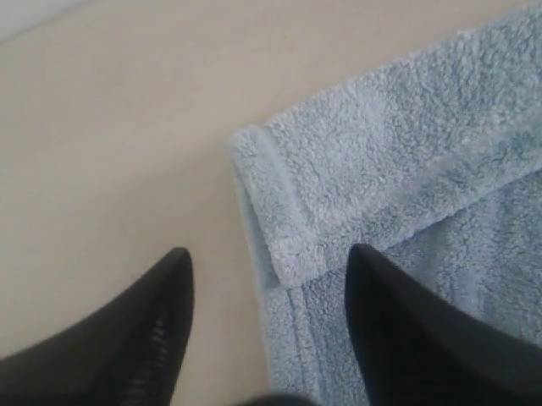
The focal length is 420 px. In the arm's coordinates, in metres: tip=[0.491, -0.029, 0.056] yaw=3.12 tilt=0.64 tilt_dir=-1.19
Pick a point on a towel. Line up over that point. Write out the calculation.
Towel: pixel (412, 160)
Where the gripper would land: (318, 289)
Gap right in the image ≈ 0.044 m
Gap up in the image ≈ 0.058 m
Image right, in the arm's axes = (cos(yaw), sin(yaw)) = (cos(3.12), sin(3.12)) = (-1.000, 0.022)
Image up, in the arm's axes = (-sin(yaw), cos(yaw)) = (-0.022, -1.000)
Move = gap right × image right + gap up × image up = 0.044 × (-1.000, 0.022) + 0.058 × (-0.022, -1.000) = (-0.045, -0.057) m
New position = tip + move = (0.491, -0.029) + (-0.045, -0.057) = (0.446, -0.086) m
Length of the move = √((-0.045)² + (-0.057)²) = 0.073 m
Lined up before moving (within 0.02 m)? 0.073 ≥ 0.02, so no
